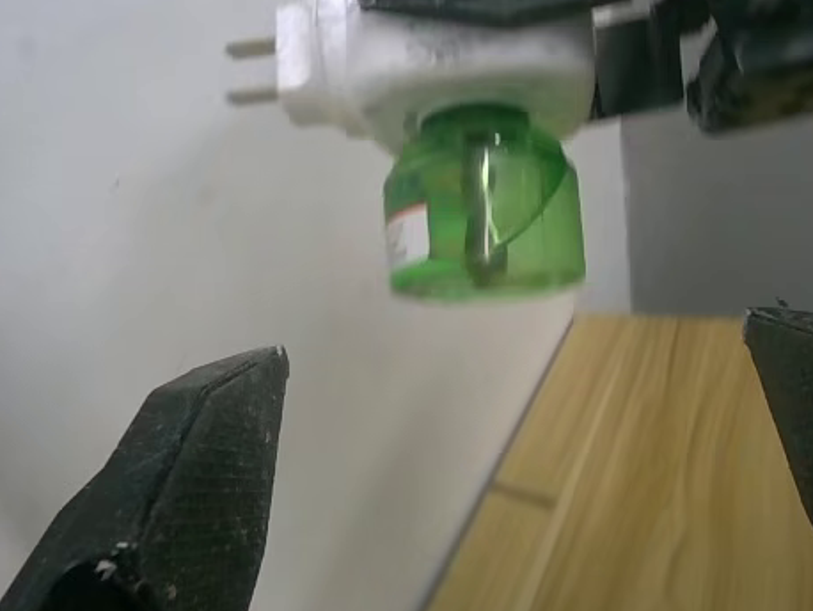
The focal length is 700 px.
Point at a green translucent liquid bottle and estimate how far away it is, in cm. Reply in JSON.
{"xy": [481, 190], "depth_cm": 13.0}
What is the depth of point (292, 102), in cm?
13.6
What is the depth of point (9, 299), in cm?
16.6
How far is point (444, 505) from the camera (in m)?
0.421
